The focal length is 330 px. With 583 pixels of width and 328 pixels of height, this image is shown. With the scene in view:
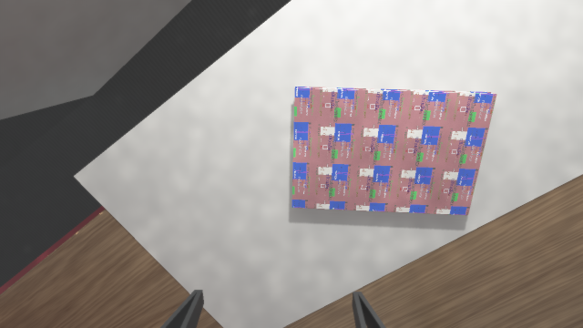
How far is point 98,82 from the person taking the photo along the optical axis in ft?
3.829

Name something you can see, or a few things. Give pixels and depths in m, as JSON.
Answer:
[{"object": "book", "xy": [388, 148], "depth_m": 0.424}]

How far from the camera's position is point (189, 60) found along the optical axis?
3.883 feet

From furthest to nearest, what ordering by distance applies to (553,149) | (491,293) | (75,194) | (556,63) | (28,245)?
(28,245) > (75,194) > (491,293) > (553,149) > (556,63)

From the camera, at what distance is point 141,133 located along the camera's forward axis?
449 millimetres

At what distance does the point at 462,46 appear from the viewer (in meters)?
0.390

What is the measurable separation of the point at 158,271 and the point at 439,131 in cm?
46.4

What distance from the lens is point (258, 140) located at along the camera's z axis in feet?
1.457

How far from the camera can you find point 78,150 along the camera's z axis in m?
1.329

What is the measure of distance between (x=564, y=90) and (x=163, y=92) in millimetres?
1164

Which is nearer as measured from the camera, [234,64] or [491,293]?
[234,64]

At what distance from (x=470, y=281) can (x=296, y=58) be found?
418 mm

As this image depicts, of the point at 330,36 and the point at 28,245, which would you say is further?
the point at 28,245

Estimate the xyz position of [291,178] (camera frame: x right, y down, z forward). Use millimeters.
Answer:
(-1, 20, 461)

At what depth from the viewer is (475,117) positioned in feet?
1.326

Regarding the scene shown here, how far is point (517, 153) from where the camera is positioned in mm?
432

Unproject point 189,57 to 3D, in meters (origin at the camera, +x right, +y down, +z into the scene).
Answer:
(-0.360, -0.376, 1.180)

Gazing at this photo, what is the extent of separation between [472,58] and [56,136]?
1461mm
